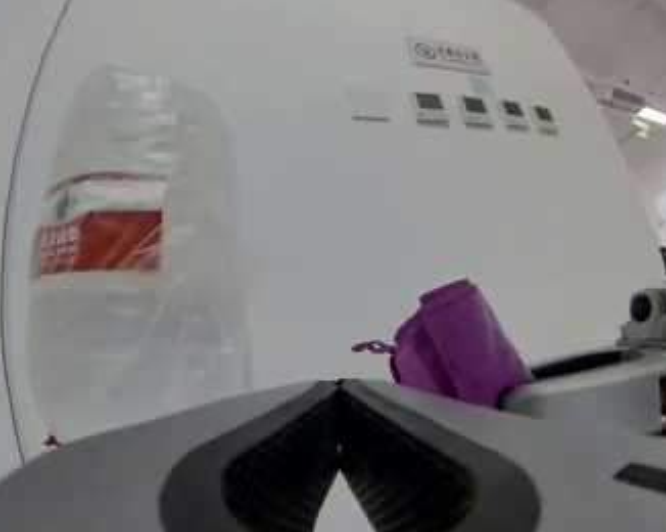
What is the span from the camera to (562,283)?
636 millimetres

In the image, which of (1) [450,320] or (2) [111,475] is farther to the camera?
(1) [450,320]

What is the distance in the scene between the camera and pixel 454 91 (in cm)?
70.2

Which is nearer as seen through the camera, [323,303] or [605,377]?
[605,377]

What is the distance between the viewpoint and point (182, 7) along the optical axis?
24.38 inches

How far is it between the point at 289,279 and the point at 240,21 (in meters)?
0.685

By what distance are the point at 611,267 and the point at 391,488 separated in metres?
0.960

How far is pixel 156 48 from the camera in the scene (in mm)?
576

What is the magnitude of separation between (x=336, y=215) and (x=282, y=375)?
0.296 meters

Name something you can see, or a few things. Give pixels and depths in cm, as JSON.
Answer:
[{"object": "cloth", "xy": [454, 338], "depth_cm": 14.0}]

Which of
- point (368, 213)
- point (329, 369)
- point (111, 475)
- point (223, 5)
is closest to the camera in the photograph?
point (111, 475)

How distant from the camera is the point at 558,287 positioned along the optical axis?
0.631 m

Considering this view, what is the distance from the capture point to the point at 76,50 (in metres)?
0.534

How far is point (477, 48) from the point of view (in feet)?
2.536

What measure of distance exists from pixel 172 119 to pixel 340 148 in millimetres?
370

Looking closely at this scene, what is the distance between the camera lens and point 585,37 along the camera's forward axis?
85.47 inches

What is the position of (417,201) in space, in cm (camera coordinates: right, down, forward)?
(17.5, -13.0, 60.8)

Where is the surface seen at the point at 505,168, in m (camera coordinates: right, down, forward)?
(0.428, -0.231, 0.674)
